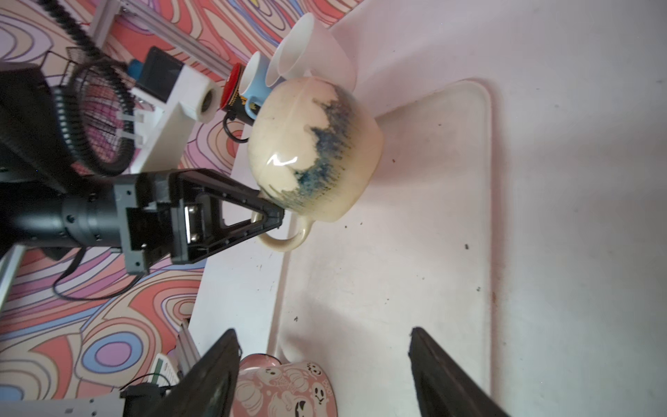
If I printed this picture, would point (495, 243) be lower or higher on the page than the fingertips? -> higher
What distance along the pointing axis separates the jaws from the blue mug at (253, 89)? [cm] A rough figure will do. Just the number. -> 43
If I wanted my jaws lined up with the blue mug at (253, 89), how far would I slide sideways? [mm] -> 119 left
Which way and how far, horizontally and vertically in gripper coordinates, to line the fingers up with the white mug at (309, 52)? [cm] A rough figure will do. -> 1 left, 12 up
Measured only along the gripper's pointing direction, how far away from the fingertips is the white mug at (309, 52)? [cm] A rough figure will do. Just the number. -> 28
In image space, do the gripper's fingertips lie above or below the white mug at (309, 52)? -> below
